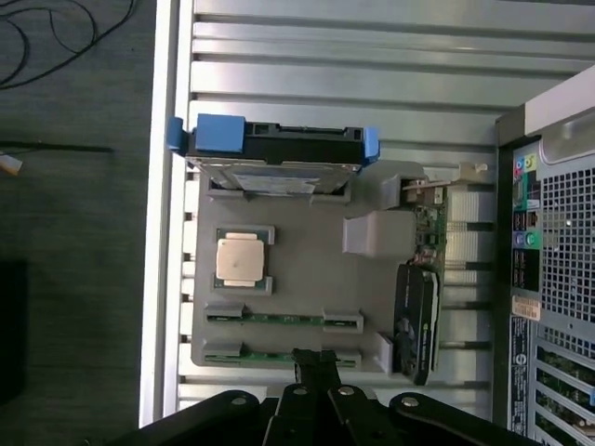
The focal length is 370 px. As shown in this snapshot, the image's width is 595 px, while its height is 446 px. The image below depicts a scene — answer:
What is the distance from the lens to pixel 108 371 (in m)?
1.176

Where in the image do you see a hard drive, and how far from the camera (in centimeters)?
(273, 153), 20.7 centimeters

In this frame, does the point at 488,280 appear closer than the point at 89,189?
Yes

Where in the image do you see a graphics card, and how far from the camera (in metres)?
(418, 321), 0.284 metres

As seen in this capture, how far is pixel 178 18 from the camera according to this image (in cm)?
36.9

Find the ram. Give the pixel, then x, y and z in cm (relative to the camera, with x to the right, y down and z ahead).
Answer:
[268,354], at (-2.7, 11.9, 34.3)

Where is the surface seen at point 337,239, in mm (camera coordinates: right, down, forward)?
(39, 12, 355)

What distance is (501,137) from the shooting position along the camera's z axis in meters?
0.348

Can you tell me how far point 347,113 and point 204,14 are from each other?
0.578ft

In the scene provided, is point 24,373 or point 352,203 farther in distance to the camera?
point 24,373

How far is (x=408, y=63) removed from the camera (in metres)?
0.371

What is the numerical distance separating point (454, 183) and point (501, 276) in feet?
0.489

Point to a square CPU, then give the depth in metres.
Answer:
(240, 260), 0.338 metres

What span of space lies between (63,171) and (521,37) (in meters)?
1.302

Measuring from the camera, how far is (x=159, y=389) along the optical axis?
1.175 ft

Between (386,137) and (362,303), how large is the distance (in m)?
0.167

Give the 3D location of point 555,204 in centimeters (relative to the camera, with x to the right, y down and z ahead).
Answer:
(21.2, -1.8, 29.6)

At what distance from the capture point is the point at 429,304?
0.281m

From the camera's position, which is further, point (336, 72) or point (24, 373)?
point (24, 373)

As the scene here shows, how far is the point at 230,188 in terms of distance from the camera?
31.2cm

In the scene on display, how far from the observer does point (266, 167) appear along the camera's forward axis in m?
0.218

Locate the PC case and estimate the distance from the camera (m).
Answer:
(558,279), 0.289 m
